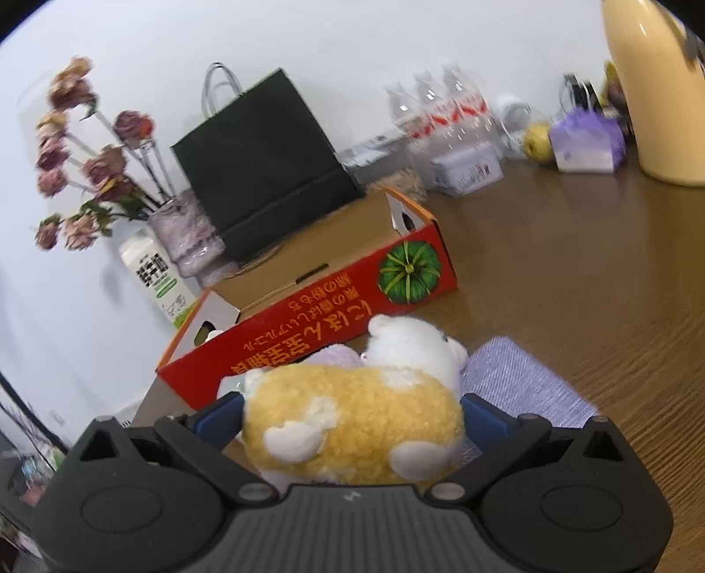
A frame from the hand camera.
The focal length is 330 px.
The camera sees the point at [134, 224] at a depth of sixty-three centimetres.
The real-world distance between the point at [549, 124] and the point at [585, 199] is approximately twenty-two centimetres.
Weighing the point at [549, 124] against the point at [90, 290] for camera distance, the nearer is the point at [549, 124].
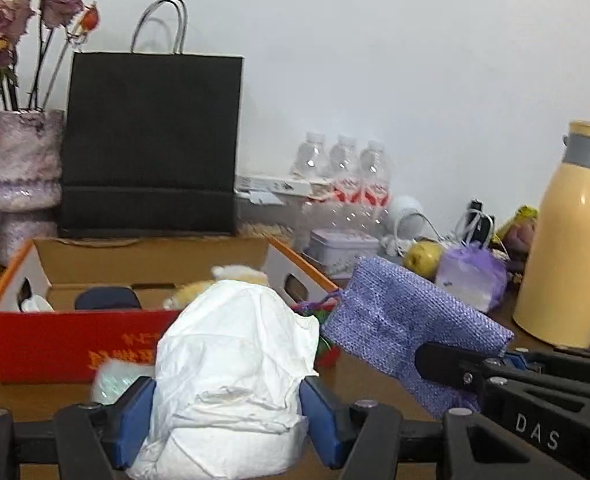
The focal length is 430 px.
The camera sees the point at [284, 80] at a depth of seventy-two centimetres.
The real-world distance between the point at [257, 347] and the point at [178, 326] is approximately three centimetres.
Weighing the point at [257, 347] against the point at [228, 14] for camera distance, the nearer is the point at [257, 347].
